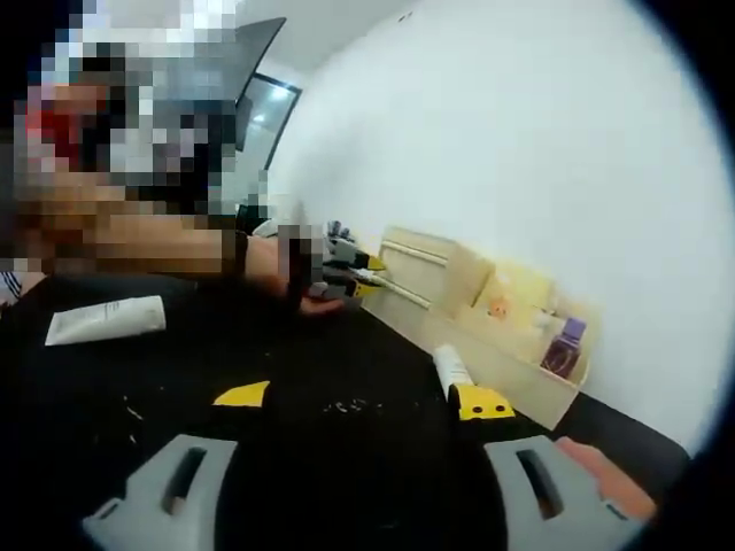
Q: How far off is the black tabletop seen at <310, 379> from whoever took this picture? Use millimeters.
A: about 171 millimeters
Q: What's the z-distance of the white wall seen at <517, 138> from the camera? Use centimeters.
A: about 40.3 centimeters
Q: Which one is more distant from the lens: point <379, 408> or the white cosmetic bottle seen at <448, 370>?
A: the white cosmetic bottle seen at <448, 370>
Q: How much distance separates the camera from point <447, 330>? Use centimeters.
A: about 27.7 centimeters
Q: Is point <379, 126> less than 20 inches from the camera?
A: no
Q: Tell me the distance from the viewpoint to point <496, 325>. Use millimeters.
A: about 291 millimeters
